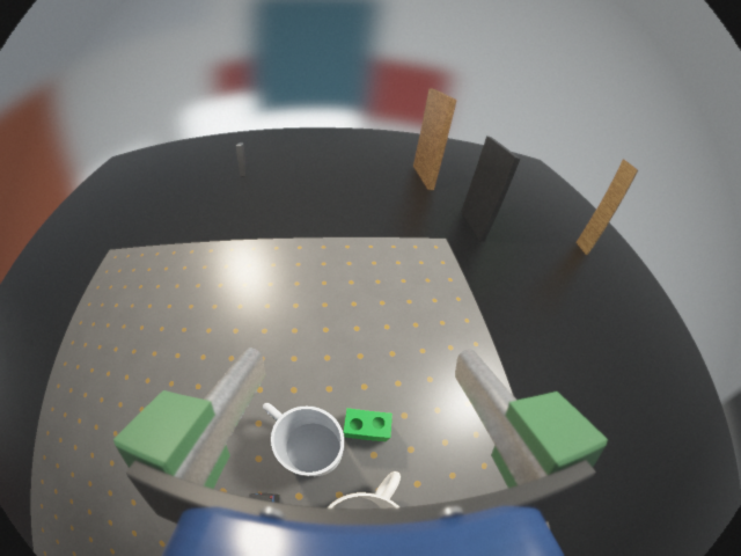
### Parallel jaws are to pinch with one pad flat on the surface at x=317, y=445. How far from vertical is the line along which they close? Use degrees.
0°

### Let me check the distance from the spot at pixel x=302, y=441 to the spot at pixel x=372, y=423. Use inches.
4 inches

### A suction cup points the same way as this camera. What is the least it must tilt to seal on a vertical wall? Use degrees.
47°

